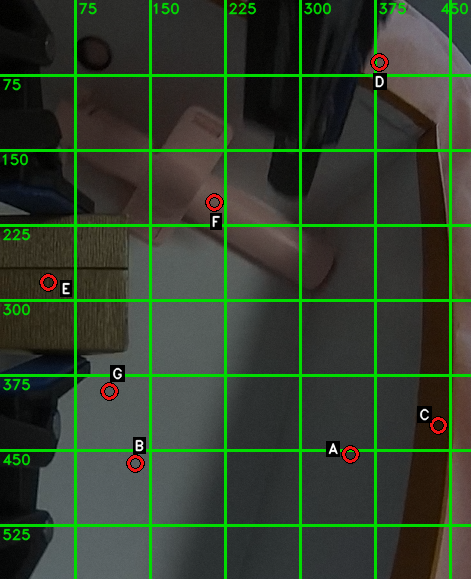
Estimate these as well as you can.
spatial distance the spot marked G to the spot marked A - 11.1 cm
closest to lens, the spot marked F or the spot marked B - the spot marked B
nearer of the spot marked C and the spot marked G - the spot marked C
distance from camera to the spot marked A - 17.2 cm
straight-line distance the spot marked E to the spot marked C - 12.4 cm
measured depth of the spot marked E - 12.4 cm
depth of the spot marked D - 27.0 cm
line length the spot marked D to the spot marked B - 26.8 cm
